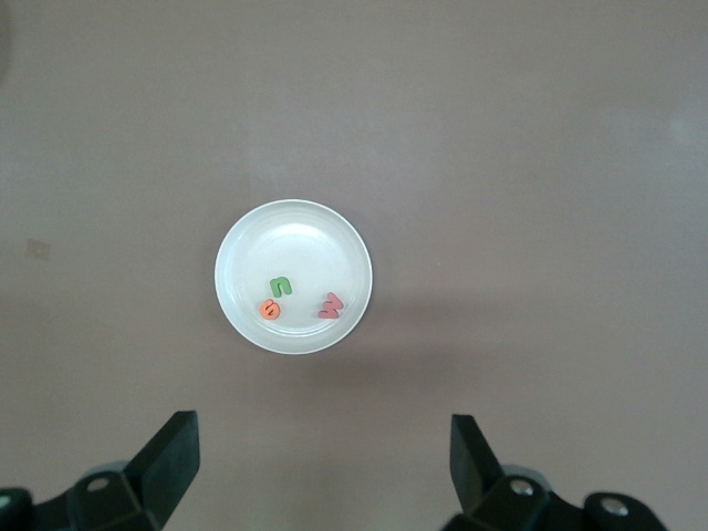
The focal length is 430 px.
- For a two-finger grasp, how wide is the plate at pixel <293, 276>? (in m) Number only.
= 0.200
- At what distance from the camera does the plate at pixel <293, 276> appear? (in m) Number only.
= 0.564
